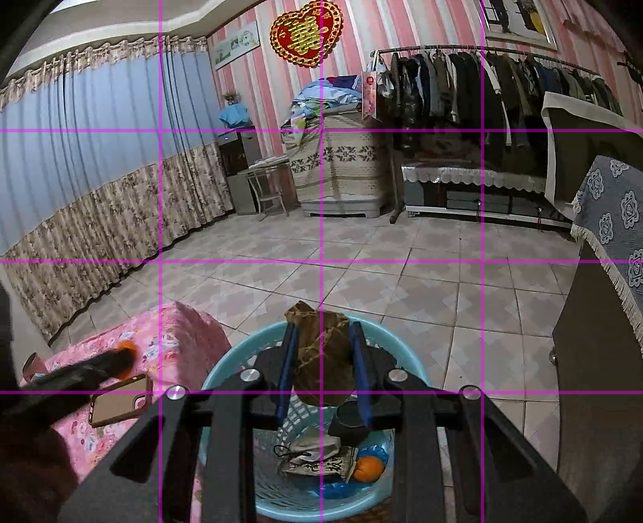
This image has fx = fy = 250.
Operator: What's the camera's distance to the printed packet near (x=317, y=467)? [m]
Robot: approx. 0.27m
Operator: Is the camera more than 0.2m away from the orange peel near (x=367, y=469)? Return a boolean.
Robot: true
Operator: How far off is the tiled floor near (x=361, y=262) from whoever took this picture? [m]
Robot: approx. 1.40m
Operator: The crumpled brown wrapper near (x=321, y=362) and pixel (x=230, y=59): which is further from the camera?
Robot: pixel (x=230, y=59)
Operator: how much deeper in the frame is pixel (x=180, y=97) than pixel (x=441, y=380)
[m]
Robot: approx. 1.35m
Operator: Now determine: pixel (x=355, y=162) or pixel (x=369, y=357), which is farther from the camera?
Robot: pixel (x=355, y=162)
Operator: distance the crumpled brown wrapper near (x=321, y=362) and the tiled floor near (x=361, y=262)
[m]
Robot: approx. 1.32m
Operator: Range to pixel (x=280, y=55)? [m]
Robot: approx. 1.87m
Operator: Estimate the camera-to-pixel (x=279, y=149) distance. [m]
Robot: approx. 2.51m
